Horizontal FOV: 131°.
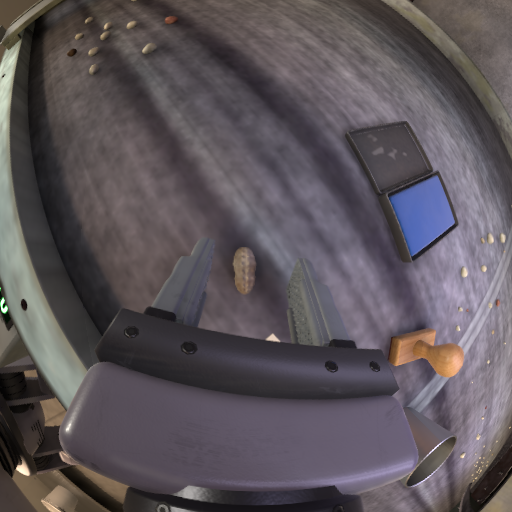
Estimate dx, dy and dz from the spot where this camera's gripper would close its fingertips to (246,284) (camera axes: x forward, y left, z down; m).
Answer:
(0.008, 0.005, 0.014)

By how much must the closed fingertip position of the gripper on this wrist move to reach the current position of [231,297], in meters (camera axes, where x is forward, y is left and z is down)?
(0.021, 0.017, 0.026)

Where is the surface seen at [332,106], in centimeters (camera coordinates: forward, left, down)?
(19.3, -8.2, -16.1)

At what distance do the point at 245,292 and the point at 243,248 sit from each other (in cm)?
3.3

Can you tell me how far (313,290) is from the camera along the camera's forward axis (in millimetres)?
117

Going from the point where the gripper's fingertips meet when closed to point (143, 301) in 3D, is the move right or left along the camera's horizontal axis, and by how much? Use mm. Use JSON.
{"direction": "left", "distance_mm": 91}

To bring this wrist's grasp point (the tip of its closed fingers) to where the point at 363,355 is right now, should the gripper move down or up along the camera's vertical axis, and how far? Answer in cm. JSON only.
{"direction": "down", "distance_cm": 2.8}

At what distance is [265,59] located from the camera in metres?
0.188

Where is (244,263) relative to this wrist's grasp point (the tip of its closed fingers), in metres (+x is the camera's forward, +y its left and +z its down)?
(0.006, 0.006, -0.001)

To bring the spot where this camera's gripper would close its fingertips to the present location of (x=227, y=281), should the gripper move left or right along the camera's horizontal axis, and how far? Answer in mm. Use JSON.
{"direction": "left", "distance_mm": 20}

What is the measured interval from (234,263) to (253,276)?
0.017m

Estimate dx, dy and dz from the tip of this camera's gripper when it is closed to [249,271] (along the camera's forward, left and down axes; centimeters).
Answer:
(0.8, 0.2, 0.4)

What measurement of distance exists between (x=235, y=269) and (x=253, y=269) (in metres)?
0.014

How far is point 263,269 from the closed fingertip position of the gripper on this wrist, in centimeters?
2.6

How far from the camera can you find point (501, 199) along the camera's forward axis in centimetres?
23.6

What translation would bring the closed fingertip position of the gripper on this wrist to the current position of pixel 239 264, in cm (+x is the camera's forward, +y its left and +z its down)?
(0.7, 1.0, -0.1)

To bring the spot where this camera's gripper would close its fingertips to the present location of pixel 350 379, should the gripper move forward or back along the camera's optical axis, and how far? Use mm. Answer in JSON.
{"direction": "back", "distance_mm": 96}

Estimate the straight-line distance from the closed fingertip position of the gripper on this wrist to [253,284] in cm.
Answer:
2.0

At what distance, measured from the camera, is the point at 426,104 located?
0.710ft

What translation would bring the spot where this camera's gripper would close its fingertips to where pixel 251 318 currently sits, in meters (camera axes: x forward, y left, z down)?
(0.022, 0.001, 0.044)
